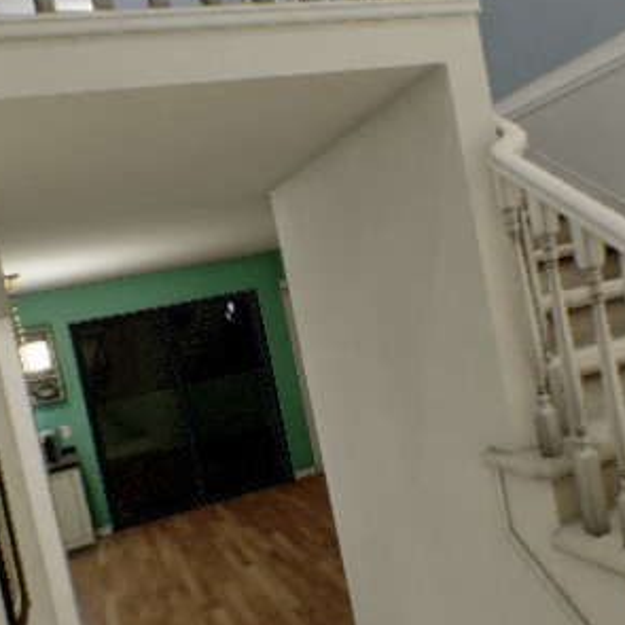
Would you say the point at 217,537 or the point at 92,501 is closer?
the point at 217,537

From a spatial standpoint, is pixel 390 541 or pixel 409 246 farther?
pixel 390 541

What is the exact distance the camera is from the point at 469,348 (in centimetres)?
199

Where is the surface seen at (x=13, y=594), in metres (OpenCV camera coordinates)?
(-0.51, 0.48, 1.13)

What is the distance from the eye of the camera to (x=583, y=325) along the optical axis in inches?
96.2

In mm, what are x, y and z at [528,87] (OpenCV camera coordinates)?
(1044, -1077, 3331)

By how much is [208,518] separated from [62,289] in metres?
2.69

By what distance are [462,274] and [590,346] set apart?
693mm

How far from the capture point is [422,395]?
91.0 inches

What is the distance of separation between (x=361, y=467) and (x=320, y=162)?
1317mm

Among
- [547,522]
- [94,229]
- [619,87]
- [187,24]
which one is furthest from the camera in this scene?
[94,229]

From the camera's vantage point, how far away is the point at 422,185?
81.3 inches

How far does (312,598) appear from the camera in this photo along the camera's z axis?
4405mm

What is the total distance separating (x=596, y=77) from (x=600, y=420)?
163 cm

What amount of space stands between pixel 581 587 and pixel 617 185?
1.85 metres

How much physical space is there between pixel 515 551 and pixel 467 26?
4.88ft

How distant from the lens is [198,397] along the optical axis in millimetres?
18727

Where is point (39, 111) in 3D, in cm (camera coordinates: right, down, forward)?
(-63, -46, 159)

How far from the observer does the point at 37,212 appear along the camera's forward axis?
9.00ft

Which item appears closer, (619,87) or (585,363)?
(585,363)

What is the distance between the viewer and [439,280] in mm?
2074

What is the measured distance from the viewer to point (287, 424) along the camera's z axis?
744 cm

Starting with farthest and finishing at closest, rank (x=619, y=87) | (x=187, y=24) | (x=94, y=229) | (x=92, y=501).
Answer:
(x=92, y=501) → (x=94, y=229) → (x=619, y=87) → (x=187, y=24)
